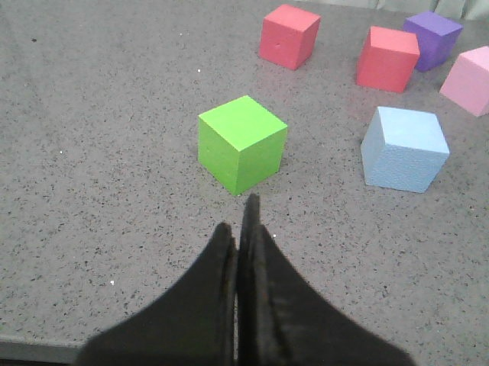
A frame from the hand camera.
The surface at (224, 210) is 0.0 cm above the counter.
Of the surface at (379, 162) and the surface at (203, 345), the surface at (379, 162) is lower.
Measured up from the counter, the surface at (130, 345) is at 21.8 cm.
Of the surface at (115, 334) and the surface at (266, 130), the surface at (115, 334) is higher.
